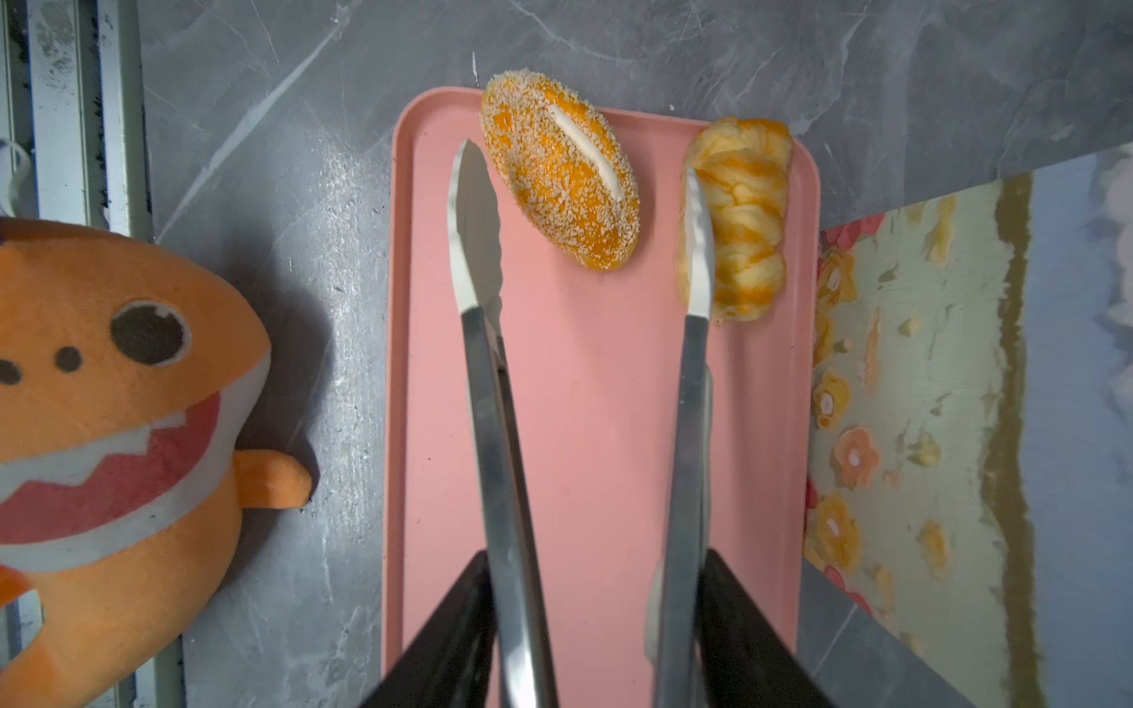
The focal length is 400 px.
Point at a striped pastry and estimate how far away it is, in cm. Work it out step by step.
Position in the image: (742, 214)
Endpoints: (730, 320), (742, 120)
Apparent span = sqrt((742 - 730)^2 + (320 - 120)^2) = 200 px
Real span ≈ 10.8 cm
Distance = focal length * real span / apparent span = 400 * 10.8 / 200 = 21.6 cm
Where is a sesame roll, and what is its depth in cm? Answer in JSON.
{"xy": [561, 171], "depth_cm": 19.6}
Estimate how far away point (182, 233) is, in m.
0.22
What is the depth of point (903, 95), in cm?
29.1
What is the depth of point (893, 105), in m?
0.29
